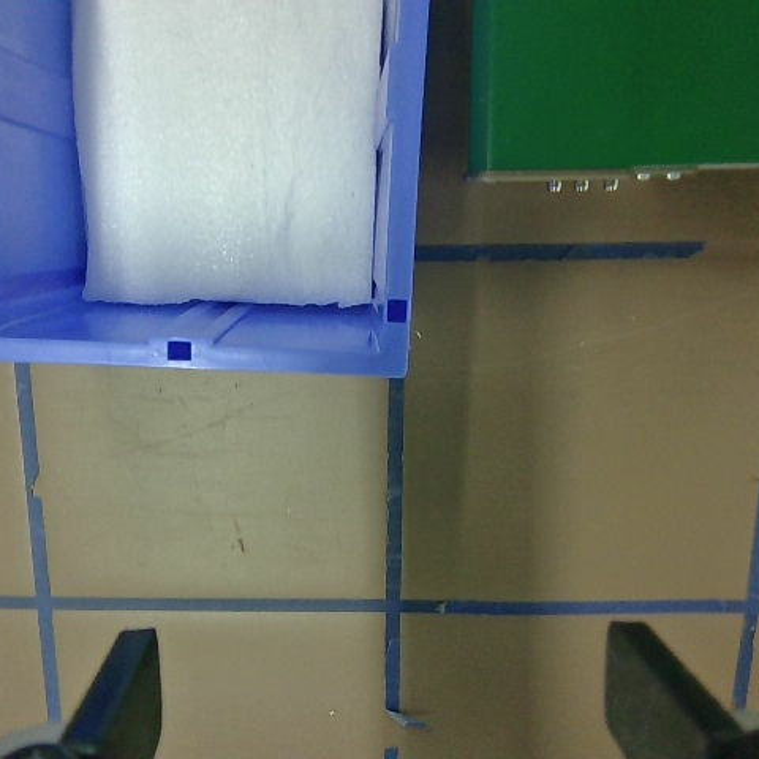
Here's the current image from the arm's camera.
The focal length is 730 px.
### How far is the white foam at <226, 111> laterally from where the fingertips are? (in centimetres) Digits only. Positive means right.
-6.6

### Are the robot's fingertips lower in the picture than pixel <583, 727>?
no

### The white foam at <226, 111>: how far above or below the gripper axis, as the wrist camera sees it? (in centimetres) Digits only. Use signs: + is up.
+17.7

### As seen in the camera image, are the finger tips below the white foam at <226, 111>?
yes

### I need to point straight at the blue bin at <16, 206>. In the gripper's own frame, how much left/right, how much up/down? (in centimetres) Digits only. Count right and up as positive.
[-16.0, +12.0]

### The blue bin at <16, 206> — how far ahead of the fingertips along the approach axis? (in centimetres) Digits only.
20.6

